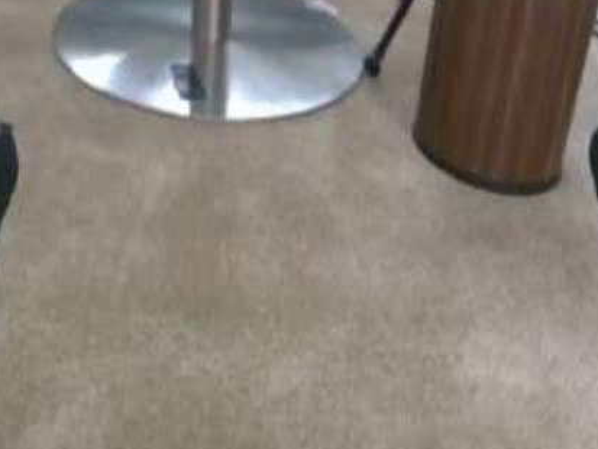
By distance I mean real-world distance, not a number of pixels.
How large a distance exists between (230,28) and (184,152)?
0.382 meters

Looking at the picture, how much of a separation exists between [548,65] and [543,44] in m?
0.026

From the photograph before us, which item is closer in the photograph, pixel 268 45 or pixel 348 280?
pixel 348 280

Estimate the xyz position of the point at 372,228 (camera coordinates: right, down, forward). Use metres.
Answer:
(0.094, 0.001, 0.930)

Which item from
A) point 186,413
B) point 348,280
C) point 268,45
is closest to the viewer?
point 186,413

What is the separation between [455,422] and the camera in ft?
2.350

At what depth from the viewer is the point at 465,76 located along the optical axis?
1.003 meters

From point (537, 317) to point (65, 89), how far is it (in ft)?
2.422

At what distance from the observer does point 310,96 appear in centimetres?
116.7

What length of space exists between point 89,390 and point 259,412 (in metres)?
0.164

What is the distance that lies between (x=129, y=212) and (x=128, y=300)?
14.1cm

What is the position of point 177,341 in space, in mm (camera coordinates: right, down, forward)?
(-128, 89, 732)

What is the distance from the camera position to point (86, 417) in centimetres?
64.7

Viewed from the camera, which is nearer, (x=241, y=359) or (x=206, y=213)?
(x=241, y=359)

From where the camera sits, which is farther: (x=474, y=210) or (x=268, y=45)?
(x=268, y=45)

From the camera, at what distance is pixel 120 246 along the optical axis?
32.46 inches

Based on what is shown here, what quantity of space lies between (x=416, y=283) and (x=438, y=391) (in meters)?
0.145

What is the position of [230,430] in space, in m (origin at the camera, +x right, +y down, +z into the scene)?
(-0.065, 0.143, 0.663)

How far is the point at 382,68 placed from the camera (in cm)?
131.7

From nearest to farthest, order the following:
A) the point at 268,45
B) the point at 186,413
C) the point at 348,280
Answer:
the point at 186,413 → the point at 348,280 → the point at 268,45

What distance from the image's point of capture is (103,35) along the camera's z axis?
4.040ft

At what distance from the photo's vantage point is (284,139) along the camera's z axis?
107.1cm

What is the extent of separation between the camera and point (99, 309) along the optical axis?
0.748 meters
